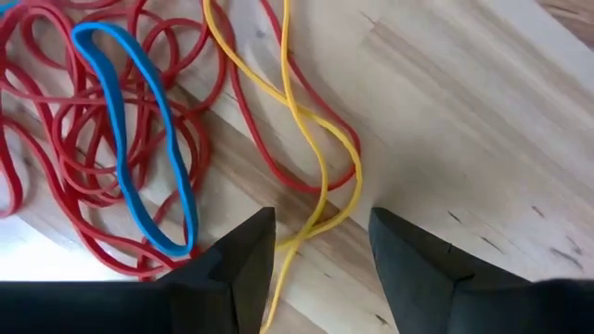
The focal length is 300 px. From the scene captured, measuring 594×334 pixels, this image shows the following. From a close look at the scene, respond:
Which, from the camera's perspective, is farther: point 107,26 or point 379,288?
point 379,288

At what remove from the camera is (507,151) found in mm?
95

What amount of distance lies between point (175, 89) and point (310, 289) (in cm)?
8.6

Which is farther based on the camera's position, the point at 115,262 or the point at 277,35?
the point at 115,262

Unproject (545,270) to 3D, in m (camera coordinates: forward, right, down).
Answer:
(0.102, 0.085, 0.035)

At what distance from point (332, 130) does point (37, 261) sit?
0.429 feet

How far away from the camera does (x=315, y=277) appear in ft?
0.364

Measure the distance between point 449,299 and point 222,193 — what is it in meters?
0.077

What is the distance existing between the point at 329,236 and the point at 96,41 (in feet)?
0.341

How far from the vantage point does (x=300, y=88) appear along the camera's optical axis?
9.7 centimetres

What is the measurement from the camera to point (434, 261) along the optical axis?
2.62 inches

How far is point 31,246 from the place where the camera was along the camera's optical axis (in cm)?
12.1

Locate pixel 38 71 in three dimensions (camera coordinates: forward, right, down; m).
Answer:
(0.105, -0.092, -0.034)

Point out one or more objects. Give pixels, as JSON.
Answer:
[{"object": "yellow rubber band", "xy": [311, 139]}]

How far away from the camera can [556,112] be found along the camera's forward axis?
0.091 meters

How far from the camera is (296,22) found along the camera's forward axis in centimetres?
9.3

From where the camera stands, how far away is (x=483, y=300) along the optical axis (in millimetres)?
51
